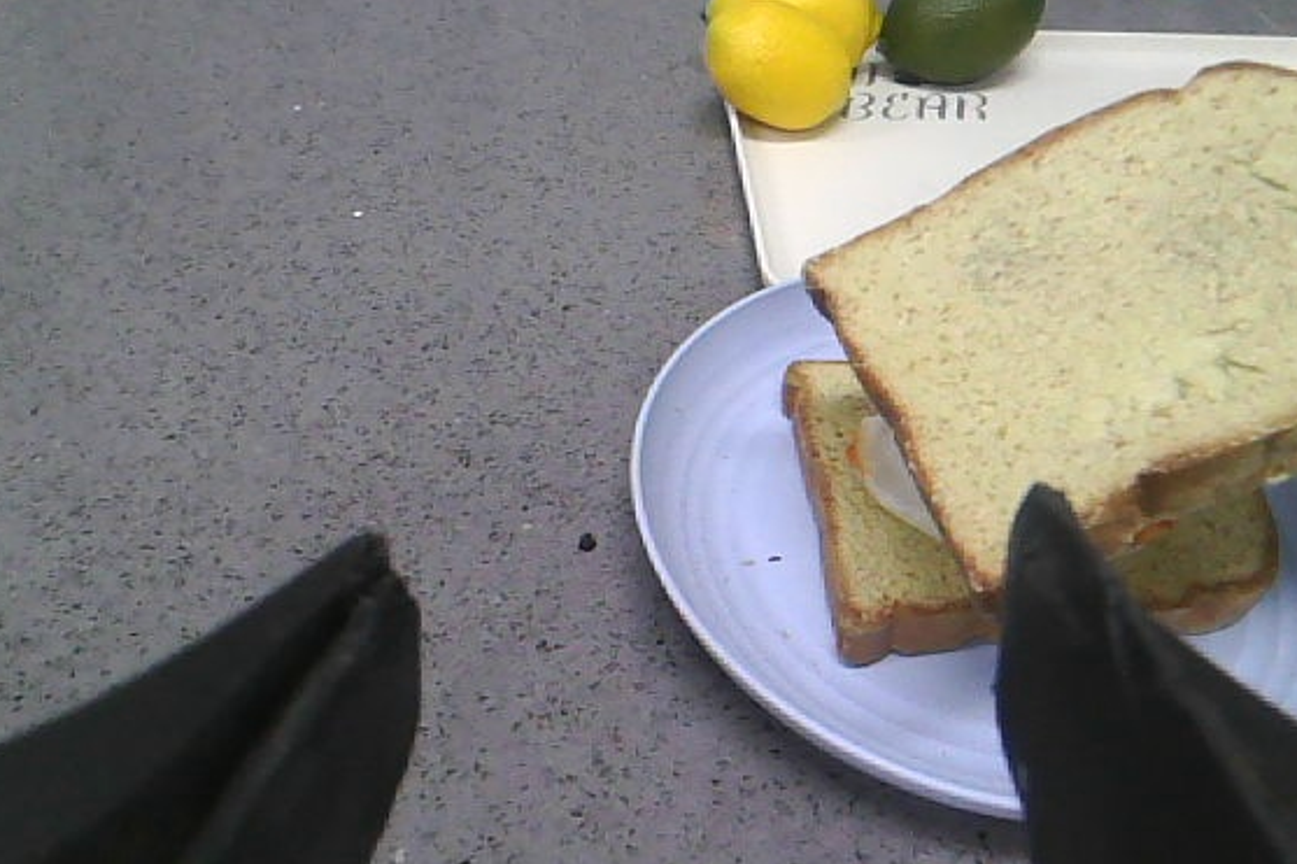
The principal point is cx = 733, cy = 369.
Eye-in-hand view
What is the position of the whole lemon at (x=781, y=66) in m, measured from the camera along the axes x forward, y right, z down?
0.533, 0.022, -0.141
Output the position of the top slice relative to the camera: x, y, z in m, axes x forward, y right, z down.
0.271, 0.094, -0.011
